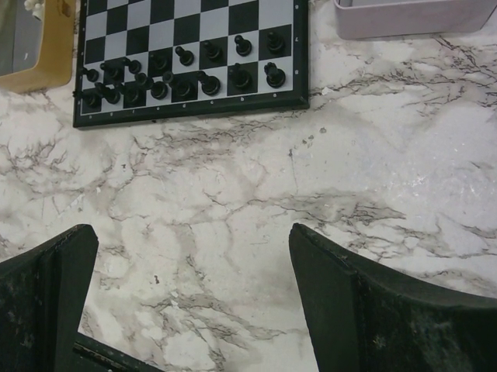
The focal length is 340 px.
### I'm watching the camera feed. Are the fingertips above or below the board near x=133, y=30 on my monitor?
Below

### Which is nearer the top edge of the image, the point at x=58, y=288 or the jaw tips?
The jaw tips

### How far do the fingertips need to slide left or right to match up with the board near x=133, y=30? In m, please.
Left: 0.074 m

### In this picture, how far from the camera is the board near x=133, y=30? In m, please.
Around 0.390 m

